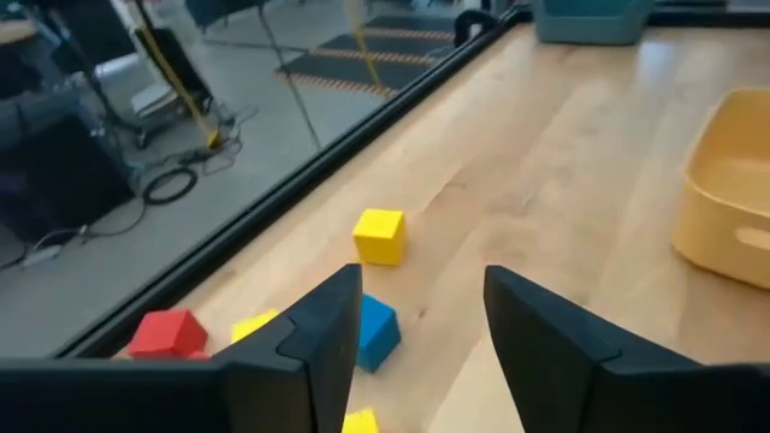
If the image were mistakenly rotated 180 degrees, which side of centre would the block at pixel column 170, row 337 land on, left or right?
right

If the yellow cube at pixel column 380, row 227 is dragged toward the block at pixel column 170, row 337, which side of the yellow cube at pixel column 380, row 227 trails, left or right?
right

